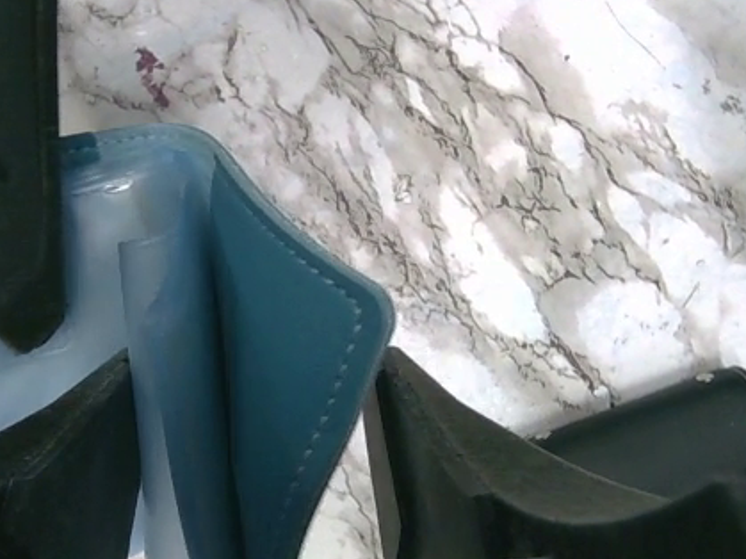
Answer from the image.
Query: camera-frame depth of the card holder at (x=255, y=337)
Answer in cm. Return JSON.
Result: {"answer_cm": 12.3}
